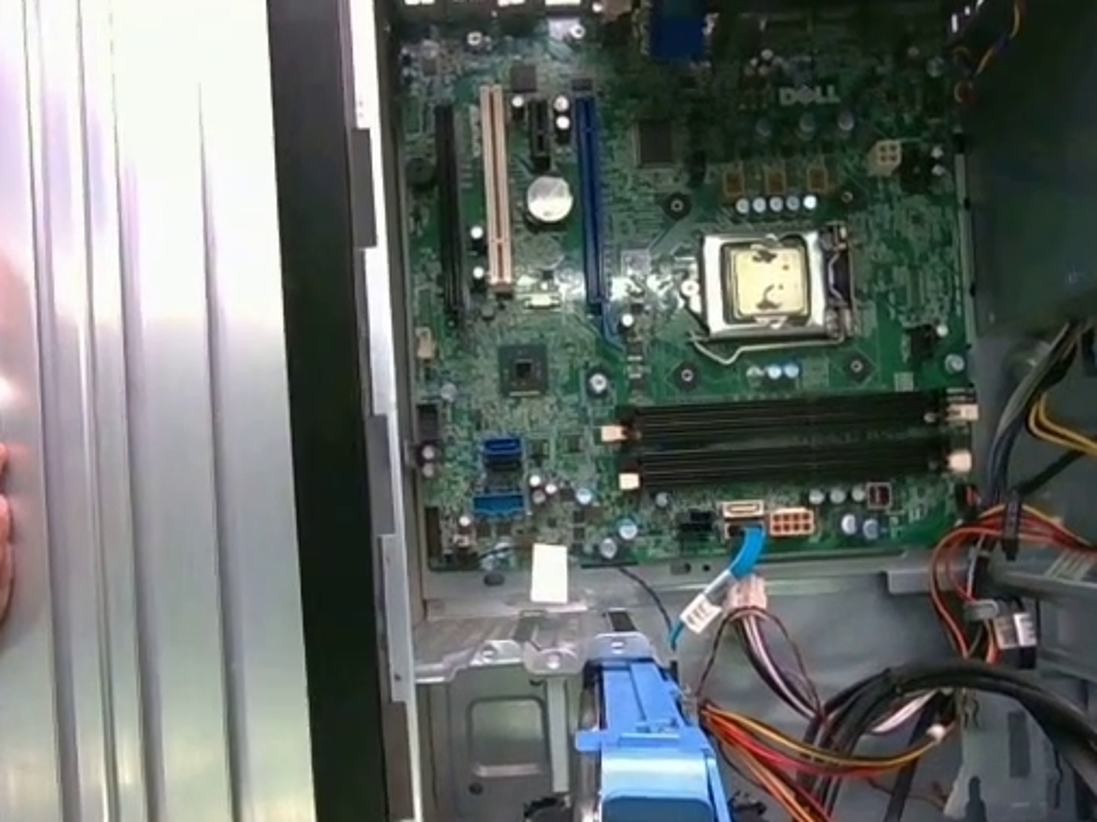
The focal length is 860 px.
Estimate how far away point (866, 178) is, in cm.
38.1
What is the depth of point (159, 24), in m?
0.39
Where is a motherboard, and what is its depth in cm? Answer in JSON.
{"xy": [686, 269], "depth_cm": 38.2}
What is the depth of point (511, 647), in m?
0.24
